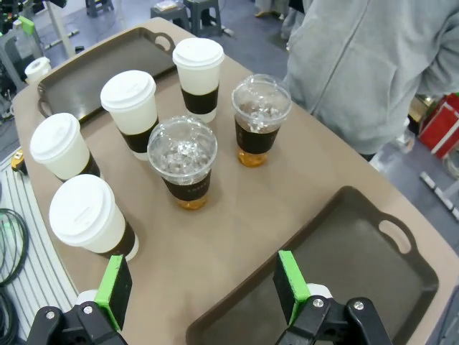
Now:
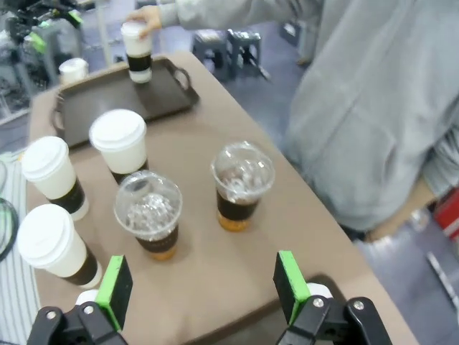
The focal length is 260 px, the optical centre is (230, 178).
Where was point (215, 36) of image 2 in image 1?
[172, 4]
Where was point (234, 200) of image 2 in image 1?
[257, 131]
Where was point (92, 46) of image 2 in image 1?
[50, 44]
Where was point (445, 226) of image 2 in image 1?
[432, 148]
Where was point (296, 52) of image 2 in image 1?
[255, 6]
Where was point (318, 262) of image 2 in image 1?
[339, 181]
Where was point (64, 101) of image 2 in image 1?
[45, 92]
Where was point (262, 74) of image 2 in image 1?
[225, 32]
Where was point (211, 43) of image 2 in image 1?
[169, 11]
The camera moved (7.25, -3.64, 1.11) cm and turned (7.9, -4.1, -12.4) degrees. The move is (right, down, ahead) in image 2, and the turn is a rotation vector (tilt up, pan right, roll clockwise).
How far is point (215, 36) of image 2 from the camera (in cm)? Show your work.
Match in image 1: (172, 4)
Lens distortion: too large to triangulate
Estimated depth: about 200.0 cm
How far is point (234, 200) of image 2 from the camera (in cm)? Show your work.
Match in image 1: (257, 131)
Lens distortion: small
Corrected for the turn = (257, 131) rotated by (-7.9, 4.1, 12.4) degrees = (281, 176)
Shift in x = 281 - 234 = 47 px
Pixels from centre = 281 - 230 = 51 px
Depth = (focal length * move right - pixels from centre * move ahead) / shift = (260 * 7.25 - 51 * 1.11) / 47 = (1885 - 56.61) / 47 = 1828.39 / 47 = 38.9 cm
